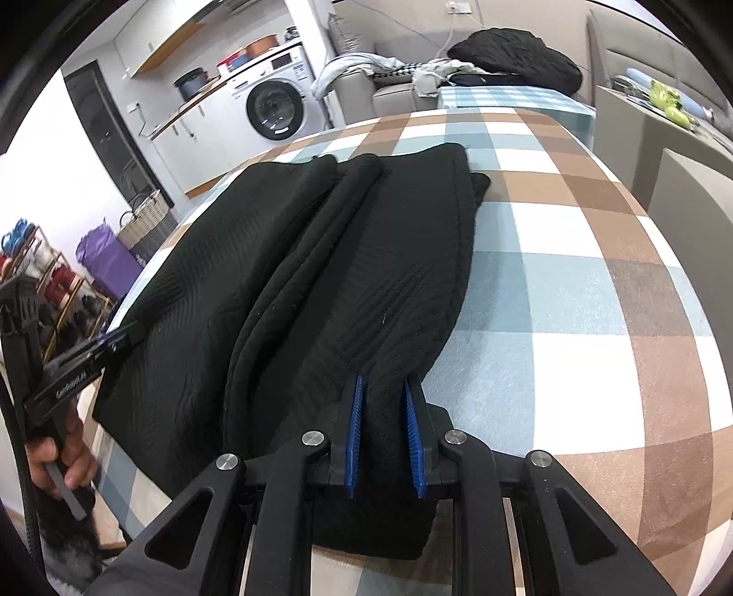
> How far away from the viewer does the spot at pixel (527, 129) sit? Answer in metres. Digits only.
0.308
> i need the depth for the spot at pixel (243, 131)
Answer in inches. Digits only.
73.3
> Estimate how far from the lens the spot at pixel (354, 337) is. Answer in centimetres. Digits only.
15.6
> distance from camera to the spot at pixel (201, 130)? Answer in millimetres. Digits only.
1770
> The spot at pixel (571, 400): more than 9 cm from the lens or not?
Yes
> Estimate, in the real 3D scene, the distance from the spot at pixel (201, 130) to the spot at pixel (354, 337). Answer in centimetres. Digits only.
288.2
